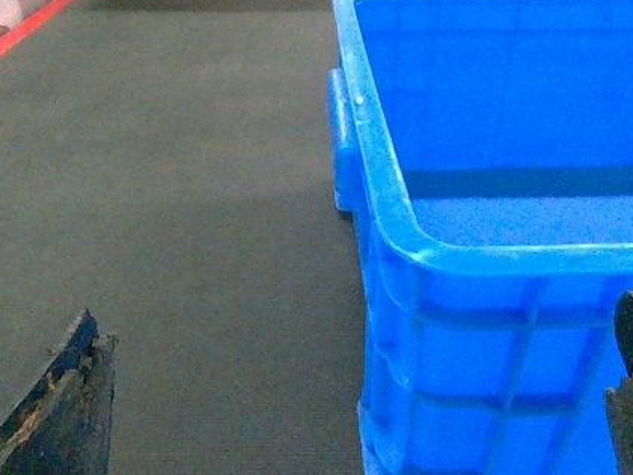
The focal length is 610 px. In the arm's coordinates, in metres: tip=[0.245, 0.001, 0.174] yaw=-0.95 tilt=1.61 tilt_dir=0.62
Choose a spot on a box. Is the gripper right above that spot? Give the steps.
Box: pixel (559, 257)
Going straight down, the gripper lands: below the picture
Gap right in the picture: about 0.076 m
Gap up in the picture: about 0.087 m
Picture right, in the arm's axes = (cos(yaw), sin(yaw)) = (cos(-0.95), sin(-0.95)) = (0.582, -0.813)
Picture up, in the arm's axes = (-sin(yaw), cos(yaw)) = (0.813, 0.582)
Move = gap right * picture right + gap up * picture up = 0.076 * (0.582, -0.813) + 0.087 * (0.813, 0.582) = (0.115, -0.011) m
Target = tip + move = (0.245, 0.001) + (0.115, -0.011) = (0.360, -0.010) m
Distance to move = sqrt(0.115^2 + (-0.011)^2) = 0.116 m
Lined up (within 0.02 m)? 0.116 >= 0.02, so no
